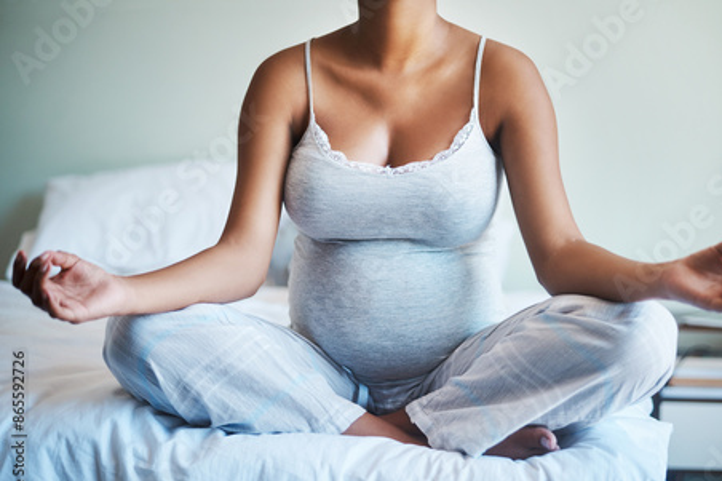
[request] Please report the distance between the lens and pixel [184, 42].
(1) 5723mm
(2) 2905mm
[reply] 2
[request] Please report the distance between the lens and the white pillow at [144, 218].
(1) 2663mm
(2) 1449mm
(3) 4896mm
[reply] 1
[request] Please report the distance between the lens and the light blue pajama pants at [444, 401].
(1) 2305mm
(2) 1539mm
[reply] 2
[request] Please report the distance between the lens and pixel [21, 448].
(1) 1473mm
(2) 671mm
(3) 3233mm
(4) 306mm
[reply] 1
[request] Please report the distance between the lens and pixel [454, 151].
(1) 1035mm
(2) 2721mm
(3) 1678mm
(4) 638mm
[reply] 3
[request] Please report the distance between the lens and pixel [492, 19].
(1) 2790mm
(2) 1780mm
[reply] 1
